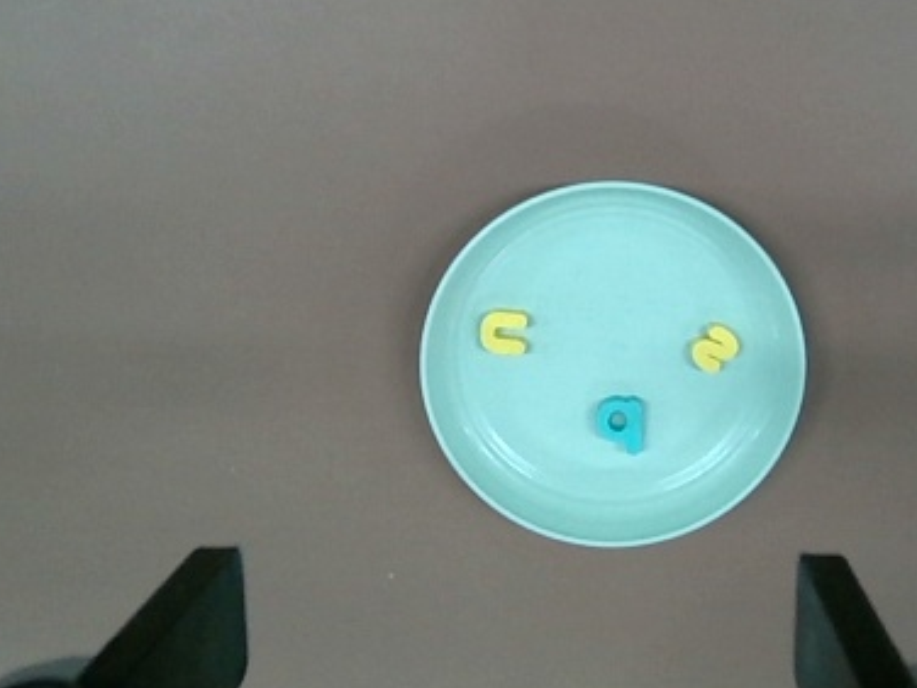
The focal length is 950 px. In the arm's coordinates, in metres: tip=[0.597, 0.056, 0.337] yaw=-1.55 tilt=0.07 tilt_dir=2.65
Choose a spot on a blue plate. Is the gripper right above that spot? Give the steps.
Blue plate: at (615, 354)
Where the gripper would land: (584, 235)
Offset right in the picture ≈ 0.016 m
Offset up in the picture ≈ -0.066 m
Picture right, in the arm's axes = (cos(yaw), sin(yaw)) = (cos(-1.55), sin(-1.55)) = (0.021, -1.000)
Picture up, in the arm's axes = (-sin(yaw), cos(yaw)) = (1.000, 0.021)
Move = offset right · picture right + offset up · picture up = 0.016 · (0.021, -1.000) + (-0.066) · (1.000, 0.021) = (-0.066, -0.017) m
Goal = tip + move = (0.597, 0.056) + (-0.066, -0.017) = (0.531, 0.039) m
Distance to move = √((-0.066)² + (-0.017)²) = 0.068 m
Lined up (within 0.02 m)? 0.068 ≥ 0.02, so no
